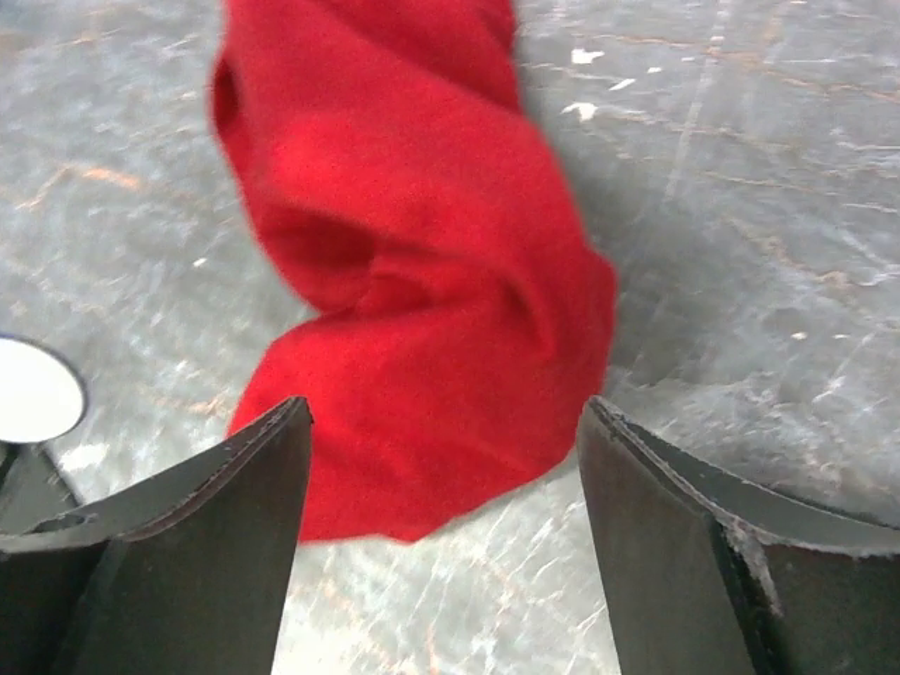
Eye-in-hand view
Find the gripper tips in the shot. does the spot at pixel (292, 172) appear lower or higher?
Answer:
higher
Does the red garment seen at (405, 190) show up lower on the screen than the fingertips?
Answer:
no
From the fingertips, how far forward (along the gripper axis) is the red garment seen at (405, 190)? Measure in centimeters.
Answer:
6.6
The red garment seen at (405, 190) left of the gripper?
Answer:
yes
